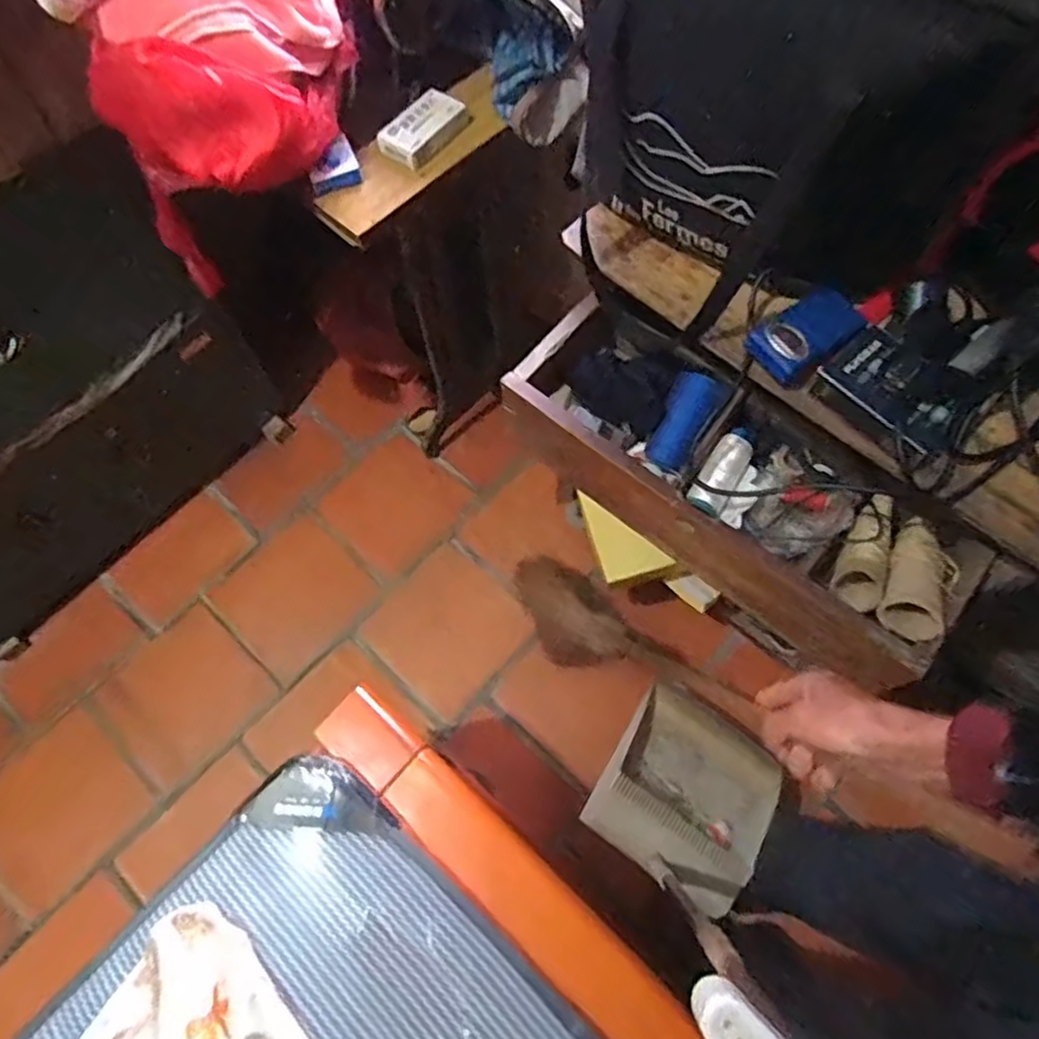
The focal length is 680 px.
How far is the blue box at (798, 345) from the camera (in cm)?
69.0
